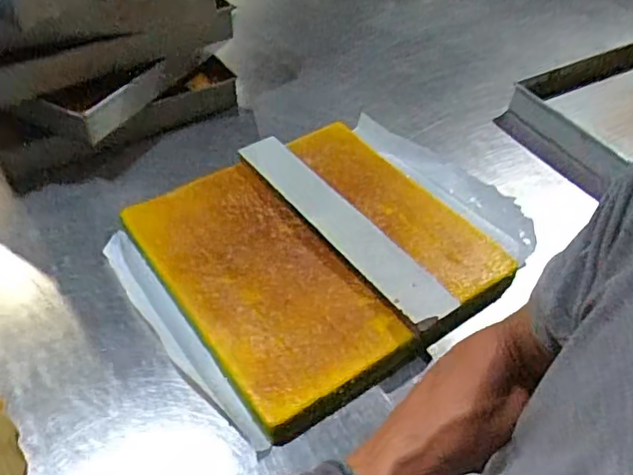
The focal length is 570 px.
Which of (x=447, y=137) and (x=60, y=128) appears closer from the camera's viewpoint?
(x=60, y=128)

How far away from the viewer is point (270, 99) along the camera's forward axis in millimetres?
1189

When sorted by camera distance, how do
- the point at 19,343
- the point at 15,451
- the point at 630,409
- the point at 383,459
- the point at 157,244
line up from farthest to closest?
the point at 157,244, the point at 19,343, the point at 15,451, the point at 383,459, the point at 630,409

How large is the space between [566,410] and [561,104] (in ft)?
3.362

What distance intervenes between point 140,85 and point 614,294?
0.848 metres

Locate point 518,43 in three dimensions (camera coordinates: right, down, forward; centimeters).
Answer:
(49.5, -47.5, 138.7)

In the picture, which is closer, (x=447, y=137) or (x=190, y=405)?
(x=190, y=405)

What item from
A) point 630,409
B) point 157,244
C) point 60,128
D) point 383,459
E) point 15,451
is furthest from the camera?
point 60,128

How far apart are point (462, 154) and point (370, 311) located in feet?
1.540

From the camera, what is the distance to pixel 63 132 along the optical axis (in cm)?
94.9

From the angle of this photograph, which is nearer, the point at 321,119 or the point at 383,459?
the point at 383,459

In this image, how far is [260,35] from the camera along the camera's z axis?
1.260 m

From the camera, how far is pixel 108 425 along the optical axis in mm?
667

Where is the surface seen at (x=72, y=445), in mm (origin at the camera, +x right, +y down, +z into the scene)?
(-280, 239, 651)

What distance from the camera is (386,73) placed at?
3.953 ft

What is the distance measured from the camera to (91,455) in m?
0.641

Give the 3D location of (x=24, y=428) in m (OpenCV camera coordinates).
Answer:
(-0.341, 0.223, 0.662)

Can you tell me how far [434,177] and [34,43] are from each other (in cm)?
67.7

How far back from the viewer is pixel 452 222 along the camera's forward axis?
88.9 cm

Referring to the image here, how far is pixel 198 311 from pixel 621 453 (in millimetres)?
574

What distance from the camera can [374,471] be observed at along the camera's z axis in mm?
377

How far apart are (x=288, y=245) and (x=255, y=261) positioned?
5.5 centimetres

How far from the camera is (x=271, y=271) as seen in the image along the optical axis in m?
0.801
